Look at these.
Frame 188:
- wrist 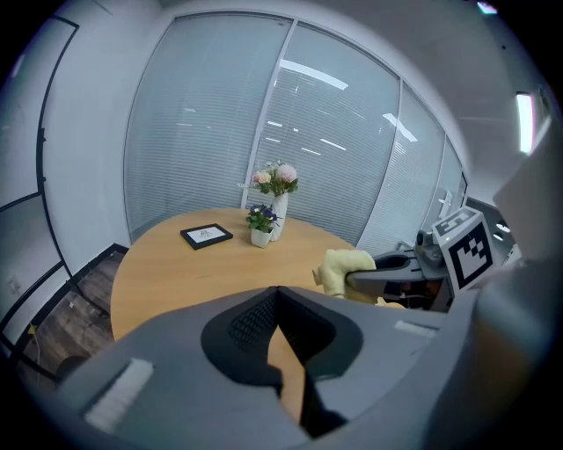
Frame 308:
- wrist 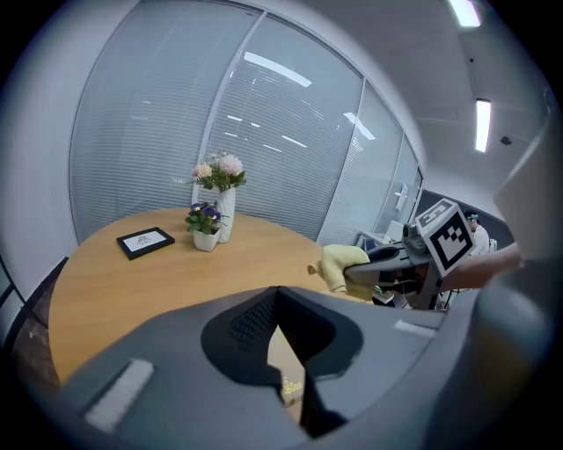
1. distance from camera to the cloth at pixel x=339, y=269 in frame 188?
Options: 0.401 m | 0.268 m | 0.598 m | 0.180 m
0.180 m
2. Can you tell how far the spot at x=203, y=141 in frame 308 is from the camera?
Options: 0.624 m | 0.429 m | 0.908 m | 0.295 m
0.624 m
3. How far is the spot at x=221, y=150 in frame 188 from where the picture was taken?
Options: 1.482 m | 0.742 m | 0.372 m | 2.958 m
0.742 m
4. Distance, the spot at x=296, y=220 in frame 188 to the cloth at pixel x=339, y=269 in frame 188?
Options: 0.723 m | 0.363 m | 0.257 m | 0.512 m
0.723 m
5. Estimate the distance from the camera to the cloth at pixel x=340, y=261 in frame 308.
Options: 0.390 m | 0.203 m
0.203 m
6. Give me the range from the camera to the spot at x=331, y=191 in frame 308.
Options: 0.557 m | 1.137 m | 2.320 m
1.137 m
